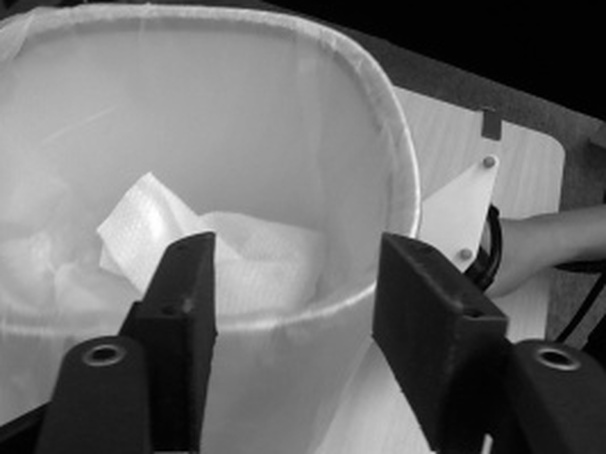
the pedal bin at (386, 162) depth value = 8.6 inches
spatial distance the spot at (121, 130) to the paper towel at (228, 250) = 3.7 inches
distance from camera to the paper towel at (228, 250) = 11.2 inches
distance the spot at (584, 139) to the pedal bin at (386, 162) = 64.6 inches
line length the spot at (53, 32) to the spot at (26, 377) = 6.9 inches
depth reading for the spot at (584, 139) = 63.6 inches
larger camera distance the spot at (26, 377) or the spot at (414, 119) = the spot at (414, 119)
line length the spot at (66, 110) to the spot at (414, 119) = 16.5 inches
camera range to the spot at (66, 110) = 10.2 inches
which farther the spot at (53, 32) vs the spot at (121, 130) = the spot at (121, 130)
